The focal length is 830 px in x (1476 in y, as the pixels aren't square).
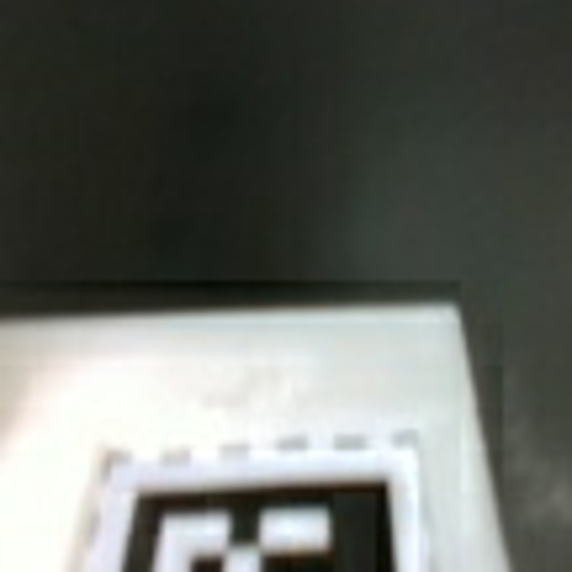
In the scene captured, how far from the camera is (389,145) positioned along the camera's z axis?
135mm

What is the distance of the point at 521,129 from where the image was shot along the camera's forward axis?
13.4 centimetres

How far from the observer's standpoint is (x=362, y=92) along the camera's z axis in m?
0.133

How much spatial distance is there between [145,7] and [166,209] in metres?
0.019

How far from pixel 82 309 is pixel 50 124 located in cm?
1.8

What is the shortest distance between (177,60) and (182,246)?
1.8 centimetres

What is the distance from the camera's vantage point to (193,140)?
13.5cm

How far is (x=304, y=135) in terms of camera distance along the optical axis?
13.5 centimetres

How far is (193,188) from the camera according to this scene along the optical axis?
5.39 inches

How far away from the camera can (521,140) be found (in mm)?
135

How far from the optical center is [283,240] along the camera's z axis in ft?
0.455

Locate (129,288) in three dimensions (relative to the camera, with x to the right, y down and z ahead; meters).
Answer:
(-0.026, 0.000, 0.141)

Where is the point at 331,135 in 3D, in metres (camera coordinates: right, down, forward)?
(0.007, -0.014, 0.135)

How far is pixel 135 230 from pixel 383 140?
0.136 feet

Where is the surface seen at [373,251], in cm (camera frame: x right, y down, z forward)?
(1.5, -0.3, 13.9)

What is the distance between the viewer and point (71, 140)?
0.135 metres
